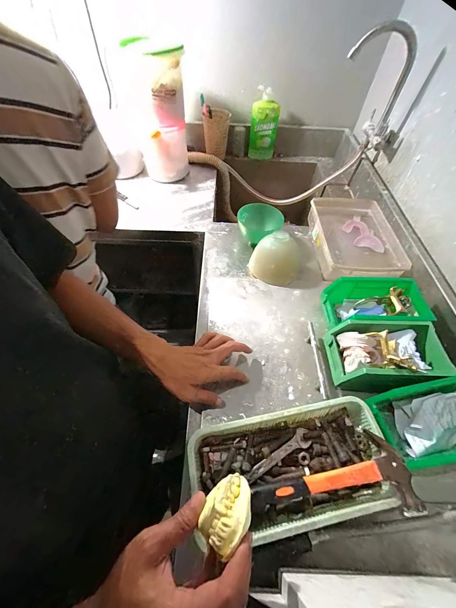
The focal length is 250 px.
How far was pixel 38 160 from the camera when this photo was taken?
0.36 m

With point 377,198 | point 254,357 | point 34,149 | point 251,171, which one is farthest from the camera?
point 251,171

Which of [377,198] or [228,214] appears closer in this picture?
[377,198]

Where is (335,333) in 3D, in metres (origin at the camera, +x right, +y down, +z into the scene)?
(0.202, 0.056, 0.478)

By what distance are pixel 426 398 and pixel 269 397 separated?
242mm

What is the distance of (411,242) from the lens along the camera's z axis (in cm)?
59.6

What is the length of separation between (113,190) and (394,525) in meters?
0.75

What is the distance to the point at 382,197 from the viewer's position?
68.8 cm

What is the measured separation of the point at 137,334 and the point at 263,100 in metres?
0.89

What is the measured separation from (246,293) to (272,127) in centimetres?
66.3

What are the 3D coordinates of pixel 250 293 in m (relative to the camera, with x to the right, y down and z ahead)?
(0.051, -0.024, 0.584)

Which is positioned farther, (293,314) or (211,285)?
(211,285)

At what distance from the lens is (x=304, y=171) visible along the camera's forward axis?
1042 mm

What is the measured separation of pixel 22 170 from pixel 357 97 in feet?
2.77

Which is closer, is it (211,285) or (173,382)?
(173,382)

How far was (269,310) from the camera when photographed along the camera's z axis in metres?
0.56

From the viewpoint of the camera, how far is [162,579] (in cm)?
21.7

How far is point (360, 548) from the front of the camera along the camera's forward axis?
1.197 ft

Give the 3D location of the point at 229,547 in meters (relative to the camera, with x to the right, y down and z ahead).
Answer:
(0.001, 0.225, 0.236)

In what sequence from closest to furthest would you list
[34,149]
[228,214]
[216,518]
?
[216,518] < [34,149] < [228,214]

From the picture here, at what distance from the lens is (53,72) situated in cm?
34.5

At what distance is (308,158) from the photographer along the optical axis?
97.0 centimetres

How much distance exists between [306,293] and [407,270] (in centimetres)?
22.8
